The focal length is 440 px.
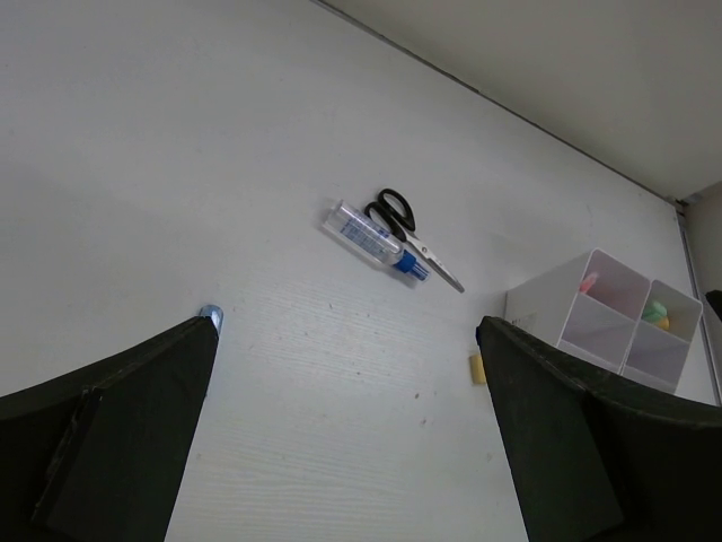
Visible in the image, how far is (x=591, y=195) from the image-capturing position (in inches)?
29.47

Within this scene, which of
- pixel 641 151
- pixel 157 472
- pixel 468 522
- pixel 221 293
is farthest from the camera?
pixel 641 151

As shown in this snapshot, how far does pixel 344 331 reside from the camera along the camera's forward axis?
455mm

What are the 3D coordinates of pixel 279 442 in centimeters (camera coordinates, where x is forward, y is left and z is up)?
(39.0, 7.5, -14.5)

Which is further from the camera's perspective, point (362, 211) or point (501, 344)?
point (362, 211)

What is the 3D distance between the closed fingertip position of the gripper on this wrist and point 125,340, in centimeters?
28.8

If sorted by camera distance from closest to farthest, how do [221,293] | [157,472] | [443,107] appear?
[157,472]
[221,293]
[443,107]

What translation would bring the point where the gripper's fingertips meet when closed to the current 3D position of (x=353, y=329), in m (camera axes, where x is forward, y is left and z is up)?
(0.310, 0.005, -0.037)

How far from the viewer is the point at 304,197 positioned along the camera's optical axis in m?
0.487

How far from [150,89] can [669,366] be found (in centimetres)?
67.2

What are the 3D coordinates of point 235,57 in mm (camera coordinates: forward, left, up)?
(509, 150, 256)

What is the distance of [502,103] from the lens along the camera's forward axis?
0.740 m

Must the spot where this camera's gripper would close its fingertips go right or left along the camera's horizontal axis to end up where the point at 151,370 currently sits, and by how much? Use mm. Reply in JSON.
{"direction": "left", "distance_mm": 46}

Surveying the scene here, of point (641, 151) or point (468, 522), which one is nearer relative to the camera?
point (468, 522)

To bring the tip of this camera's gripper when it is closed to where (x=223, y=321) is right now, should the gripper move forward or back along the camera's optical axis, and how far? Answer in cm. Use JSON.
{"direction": "forward", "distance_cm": 25.4}

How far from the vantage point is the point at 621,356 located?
0.492 m

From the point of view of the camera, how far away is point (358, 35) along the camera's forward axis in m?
0.619

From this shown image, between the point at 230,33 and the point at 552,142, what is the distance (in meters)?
0.535

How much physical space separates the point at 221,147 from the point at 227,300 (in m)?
0.168

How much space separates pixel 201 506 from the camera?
347 millimetres

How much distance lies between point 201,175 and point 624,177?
0.755 meters

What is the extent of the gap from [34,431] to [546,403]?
0.097m

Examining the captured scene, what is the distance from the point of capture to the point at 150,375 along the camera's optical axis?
10.6 cm

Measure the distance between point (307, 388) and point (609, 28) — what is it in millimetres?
624

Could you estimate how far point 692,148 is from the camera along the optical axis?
76.2 centimetres

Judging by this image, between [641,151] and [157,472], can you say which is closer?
[157,472]

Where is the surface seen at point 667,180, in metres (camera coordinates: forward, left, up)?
(0.840, -0.583, 0.187)
